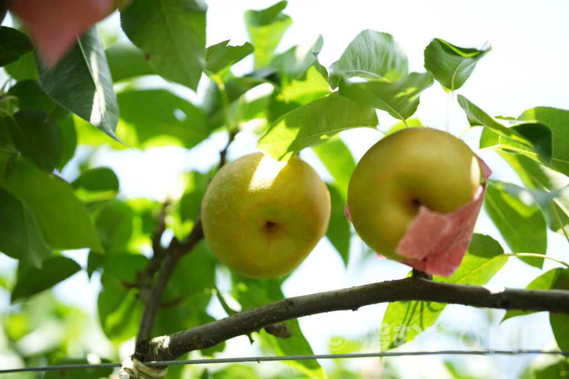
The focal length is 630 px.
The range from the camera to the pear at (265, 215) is 45.4 centimetres.
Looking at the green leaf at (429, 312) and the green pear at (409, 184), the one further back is the green leaf.
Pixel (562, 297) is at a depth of 34.3 centimetres.
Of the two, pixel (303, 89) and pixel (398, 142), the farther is pixel (303, 89).
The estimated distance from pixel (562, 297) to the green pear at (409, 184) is 10.3 centimetres.
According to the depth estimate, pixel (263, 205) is 44.9 centimetres from the camera.
